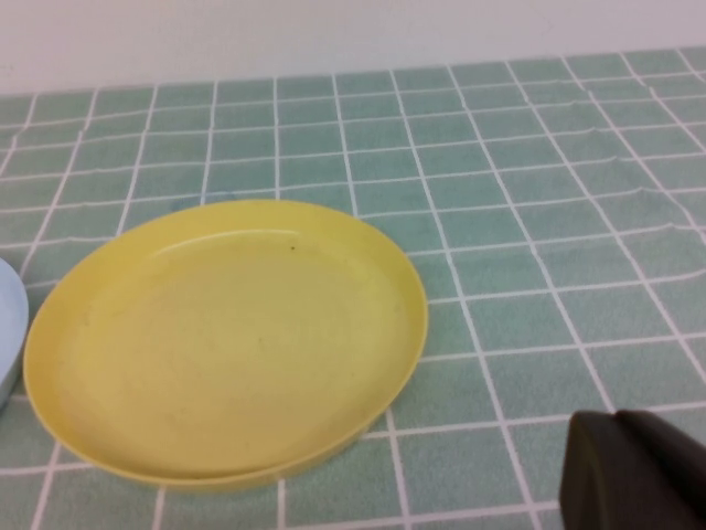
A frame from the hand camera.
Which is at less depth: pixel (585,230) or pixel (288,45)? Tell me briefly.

Checking pixel (585,230) against pixel (288,45), the one with less depth is pixel (585,230).

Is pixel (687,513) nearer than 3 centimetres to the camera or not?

no

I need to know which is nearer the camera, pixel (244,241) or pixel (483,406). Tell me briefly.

From the camera's viewpoint, the closer of pixel (244,241) and pixel (483,406) is pixel (483,406).

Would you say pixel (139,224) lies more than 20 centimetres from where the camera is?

yes

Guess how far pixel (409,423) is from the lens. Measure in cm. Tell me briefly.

Measured from the camera, pixel (409,423) is 29.4 centimetres away.

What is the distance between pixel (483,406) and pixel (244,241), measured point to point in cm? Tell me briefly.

The vector from pixel (483,406) to pixel (244,241) has a length of 17.4 centimetres.

